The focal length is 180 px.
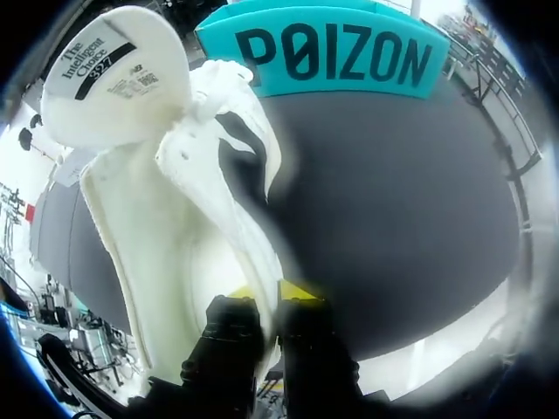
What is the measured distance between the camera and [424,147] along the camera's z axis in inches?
7.86

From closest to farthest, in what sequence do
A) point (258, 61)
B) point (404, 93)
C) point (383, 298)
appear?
point (383, 298)
point (258, 61)
point (404, 93)

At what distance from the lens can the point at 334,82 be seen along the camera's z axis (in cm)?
23.5

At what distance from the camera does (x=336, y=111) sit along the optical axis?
24.0 centimetres

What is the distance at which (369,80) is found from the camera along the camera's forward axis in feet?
0.72

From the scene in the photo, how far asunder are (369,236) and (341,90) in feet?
0.80

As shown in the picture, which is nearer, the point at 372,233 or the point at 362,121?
the point at 372,233

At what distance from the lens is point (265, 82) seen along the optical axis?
9.43 inches

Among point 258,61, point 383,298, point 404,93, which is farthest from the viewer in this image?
point 404,93

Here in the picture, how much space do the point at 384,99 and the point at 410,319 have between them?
0.34m

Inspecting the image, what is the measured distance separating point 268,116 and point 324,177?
5.21 inches

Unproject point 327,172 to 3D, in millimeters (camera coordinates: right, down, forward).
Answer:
(66, -48, 214)

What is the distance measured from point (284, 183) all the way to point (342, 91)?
0.675 feet

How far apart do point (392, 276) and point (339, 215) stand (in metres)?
0.10

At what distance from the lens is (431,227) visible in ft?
0.56

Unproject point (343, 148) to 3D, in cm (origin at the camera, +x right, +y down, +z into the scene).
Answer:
(9.2, -8.2, 22.0)

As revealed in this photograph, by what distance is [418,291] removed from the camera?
0.15m

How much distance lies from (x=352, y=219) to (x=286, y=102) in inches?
8.18

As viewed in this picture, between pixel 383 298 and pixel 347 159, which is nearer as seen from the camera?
pixel 383 298

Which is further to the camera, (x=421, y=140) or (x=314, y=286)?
(x=421, y=140)

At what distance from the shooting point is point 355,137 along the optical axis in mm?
222

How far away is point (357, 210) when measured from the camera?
19.5cm

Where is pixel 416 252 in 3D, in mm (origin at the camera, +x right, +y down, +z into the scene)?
(171, 49, 167)
